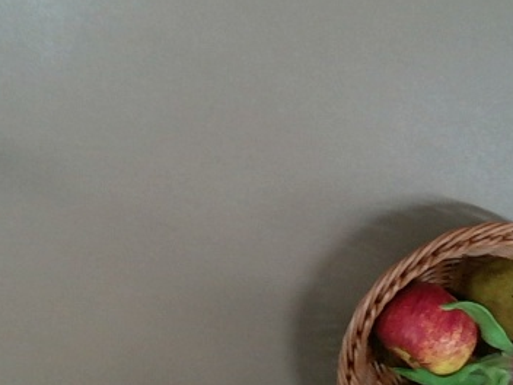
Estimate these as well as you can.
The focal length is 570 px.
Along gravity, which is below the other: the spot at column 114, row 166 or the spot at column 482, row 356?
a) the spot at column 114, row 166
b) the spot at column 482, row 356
a) the spot at column 114, row 166
